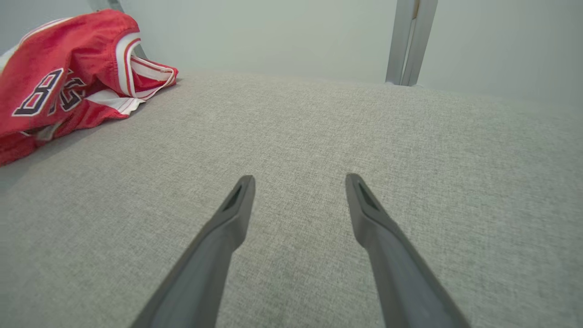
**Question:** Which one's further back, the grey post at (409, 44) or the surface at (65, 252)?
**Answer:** The grey post at (409, 44) lies farther out.

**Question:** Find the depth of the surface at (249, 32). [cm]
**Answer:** It's 65.0cm away.

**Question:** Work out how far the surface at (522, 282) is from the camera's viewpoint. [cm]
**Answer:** Somewhere near 10.6cm.

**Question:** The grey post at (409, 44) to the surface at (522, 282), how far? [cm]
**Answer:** I get 52.6cm.

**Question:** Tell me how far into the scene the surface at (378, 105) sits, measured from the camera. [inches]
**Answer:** 9.7in or so.

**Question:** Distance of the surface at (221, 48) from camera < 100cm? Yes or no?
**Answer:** Yes.

